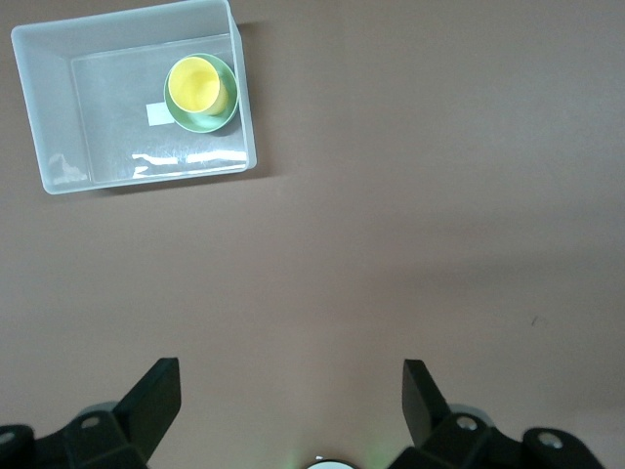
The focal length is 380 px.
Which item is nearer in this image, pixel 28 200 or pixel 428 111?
pixel 428 111

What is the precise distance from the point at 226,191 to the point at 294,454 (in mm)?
509

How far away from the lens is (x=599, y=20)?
580 mm

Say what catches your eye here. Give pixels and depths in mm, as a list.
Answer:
- cup (194, 84): 566 mm

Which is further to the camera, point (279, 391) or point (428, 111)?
point (279, 391)

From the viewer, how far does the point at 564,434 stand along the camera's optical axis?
96 mm

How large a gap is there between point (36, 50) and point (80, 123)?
0.118 m

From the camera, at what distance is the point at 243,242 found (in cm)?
66.4

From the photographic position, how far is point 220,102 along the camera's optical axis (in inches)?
22.13

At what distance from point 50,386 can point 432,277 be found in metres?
0.749

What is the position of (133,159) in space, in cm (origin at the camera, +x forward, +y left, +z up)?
(65.8, 31.8, 13.8)

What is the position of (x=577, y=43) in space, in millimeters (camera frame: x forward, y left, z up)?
(586, -409, 305)

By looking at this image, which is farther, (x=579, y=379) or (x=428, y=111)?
(x=579, y=379)

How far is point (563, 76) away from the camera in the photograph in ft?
1.949

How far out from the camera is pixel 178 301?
2.250 ft

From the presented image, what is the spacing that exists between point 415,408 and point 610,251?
67.6 centimetres

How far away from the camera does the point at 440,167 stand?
2.050ft

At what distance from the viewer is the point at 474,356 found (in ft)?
2.183
